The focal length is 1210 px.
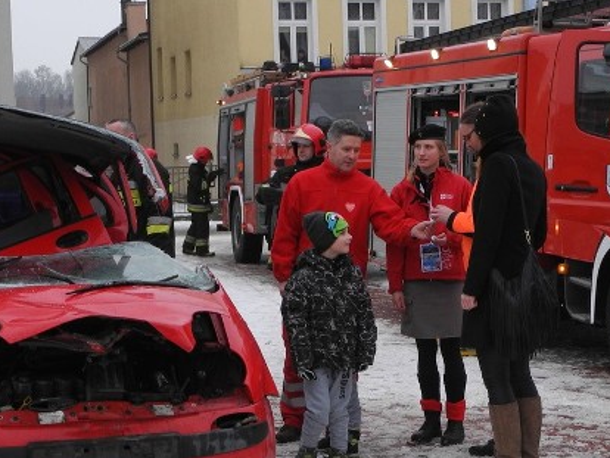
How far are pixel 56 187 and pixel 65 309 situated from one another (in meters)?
2.21

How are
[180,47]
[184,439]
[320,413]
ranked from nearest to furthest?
[184,439]
[320,413]
[180,47]

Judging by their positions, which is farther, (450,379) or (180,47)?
(180,47)

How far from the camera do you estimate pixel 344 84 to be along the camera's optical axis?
54.4ft

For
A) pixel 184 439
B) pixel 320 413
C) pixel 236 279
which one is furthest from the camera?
pixel 236 279

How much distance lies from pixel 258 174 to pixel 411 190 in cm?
1038

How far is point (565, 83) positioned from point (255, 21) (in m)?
23.7

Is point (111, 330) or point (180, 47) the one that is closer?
point (111, 330)

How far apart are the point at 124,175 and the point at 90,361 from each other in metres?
2.34

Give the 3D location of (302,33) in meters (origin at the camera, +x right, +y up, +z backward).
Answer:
(-0.06, 5.30, -32.87)

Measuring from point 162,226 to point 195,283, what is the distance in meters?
2.57

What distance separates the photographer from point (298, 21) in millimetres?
32860

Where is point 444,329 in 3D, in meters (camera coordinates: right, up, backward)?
(0.78, -0.56, -6.85)

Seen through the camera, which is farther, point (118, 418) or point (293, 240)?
point (293, 240)

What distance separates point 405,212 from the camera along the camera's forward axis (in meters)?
7.14

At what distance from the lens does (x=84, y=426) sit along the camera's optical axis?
4.70m

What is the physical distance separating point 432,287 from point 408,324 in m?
0.25

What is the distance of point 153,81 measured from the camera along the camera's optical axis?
43.3 meters

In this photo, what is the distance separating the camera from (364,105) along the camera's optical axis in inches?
656

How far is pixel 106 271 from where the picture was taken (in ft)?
18.7

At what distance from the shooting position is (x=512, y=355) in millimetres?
5879

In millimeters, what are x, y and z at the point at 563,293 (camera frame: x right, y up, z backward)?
(2063, -518, -9779)

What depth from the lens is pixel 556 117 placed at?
946 centimetres
